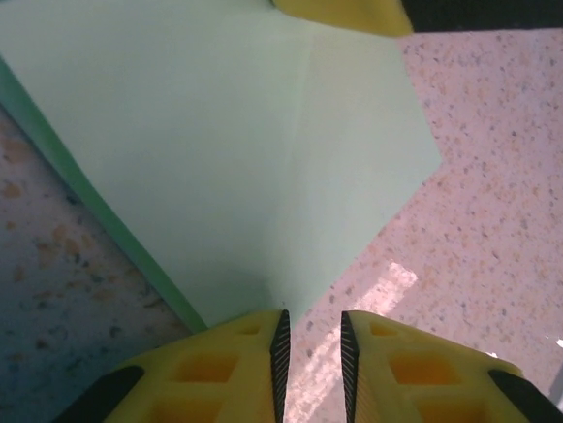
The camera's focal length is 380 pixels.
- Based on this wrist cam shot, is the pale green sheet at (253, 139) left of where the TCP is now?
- yes
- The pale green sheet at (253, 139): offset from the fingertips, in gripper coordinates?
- left: 1.5 cm, up: 4.2 cm, forward: 2.0 cm
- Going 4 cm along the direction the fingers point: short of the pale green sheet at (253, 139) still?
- no
